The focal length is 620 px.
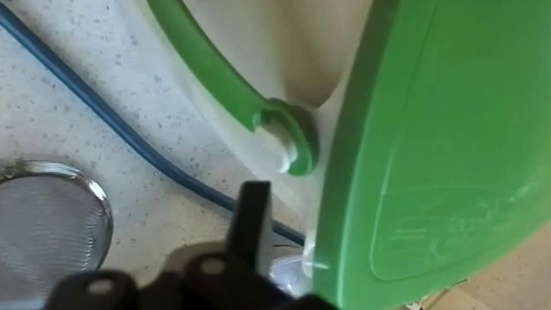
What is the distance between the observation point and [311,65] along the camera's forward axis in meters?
0.194

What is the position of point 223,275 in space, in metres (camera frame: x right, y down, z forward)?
(-0.009, 0.022, 0.114)

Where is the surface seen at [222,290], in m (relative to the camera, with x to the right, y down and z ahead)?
(-0.009, 0.023, 0.109)

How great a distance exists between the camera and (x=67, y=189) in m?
0.353

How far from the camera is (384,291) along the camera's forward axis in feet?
0.677

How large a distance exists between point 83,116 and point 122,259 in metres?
0.104

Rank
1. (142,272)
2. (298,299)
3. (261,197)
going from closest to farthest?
(298,299)
(261,197)
(142,272)

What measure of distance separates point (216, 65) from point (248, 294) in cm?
10.2

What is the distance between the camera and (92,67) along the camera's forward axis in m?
0.347

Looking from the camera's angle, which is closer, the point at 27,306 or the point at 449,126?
the point at 449,126

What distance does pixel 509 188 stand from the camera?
223mm

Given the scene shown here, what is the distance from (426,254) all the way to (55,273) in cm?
23.0

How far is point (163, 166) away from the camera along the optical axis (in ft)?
1.291

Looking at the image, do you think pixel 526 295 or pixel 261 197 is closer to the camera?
pixel 261 197

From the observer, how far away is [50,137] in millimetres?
348

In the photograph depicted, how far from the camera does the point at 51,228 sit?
0.353 metres

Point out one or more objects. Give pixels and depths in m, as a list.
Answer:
- lid (501,64): 0.181 m

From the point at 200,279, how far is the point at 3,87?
0.250 meters
